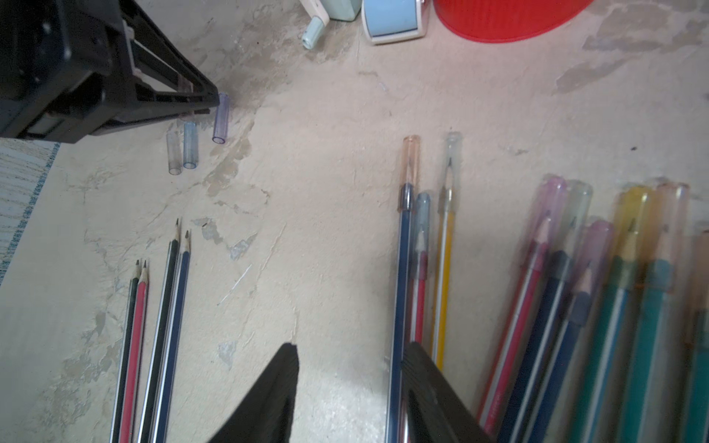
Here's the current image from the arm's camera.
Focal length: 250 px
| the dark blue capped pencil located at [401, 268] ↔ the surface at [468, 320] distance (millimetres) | 43 |
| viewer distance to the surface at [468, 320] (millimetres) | 135 |
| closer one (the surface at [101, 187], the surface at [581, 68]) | surface at [581, 68] |
